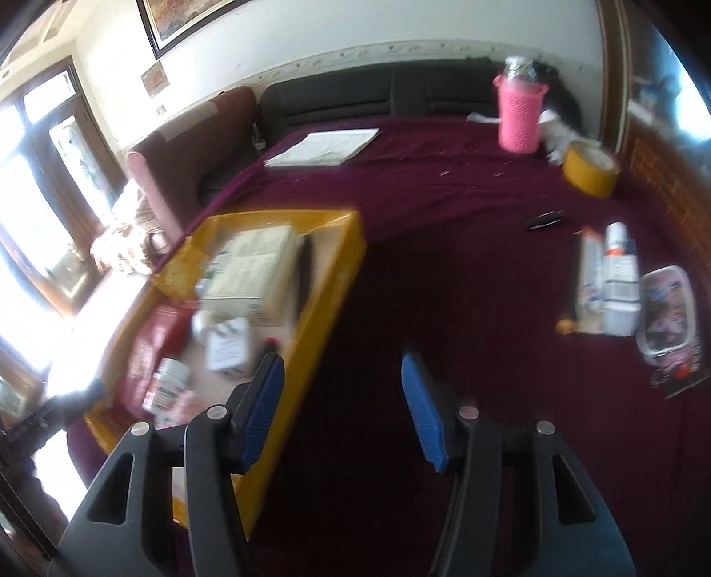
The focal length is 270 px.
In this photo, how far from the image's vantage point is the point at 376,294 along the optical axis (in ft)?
0.817

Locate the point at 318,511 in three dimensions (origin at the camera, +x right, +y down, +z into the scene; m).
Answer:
(-0.015, 0.148, 0.141)

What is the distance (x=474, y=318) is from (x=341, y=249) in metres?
0.129

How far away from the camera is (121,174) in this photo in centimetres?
209.8

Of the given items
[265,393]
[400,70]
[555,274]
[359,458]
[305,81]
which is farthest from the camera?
[305,81]

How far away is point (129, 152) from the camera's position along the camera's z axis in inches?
33.52

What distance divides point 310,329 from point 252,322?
0.072 m

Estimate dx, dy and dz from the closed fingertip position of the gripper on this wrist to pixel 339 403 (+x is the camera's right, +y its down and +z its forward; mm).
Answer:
(-3, 47, 63)

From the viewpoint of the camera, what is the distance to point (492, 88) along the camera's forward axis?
91.4 centimetres

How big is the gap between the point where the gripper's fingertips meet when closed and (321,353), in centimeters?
9.7

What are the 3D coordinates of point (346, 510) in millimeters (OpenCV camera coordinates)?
(3, 145, 139)

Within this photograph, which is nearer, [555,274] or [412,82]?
[555,274]

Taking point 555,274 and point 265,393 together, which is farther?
point 555,274

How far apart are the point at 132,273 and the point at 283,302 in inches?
90.81

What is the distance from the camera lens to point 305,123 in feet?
4.285

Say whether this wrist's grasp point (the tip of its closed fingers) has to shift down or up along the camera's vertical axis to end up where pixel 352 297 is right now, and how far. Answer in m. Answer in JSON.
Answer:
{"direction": "up", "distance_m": 0.032}

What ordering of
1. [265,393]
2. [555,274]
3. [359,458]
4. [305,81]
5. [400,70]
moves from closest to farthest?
[265,393]
[359,458]
[555,274]
[400,70]
[305,81]

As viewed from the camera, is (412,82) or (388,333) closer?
(388,333)

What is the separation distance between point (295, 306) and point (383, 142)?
1.314ft

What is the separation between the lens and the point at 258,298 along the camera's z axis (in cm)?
21.8

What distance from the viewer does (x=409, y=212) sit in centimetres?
31.6

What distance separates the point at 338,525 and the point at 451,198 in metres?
0.361

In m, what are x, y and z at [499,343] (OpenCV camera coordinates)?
(0.126, 0.041, 0.190)

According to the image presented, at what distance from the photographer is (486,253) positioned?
0.250 m

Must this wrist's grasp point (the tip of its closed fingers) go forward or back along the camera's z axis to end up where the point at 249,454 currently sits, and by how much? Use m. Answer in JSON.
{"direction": "back", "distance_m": 0.064}

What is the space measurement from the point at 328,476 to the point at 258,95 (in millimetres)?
2016

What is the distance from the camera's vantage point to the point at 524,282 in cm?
21.7
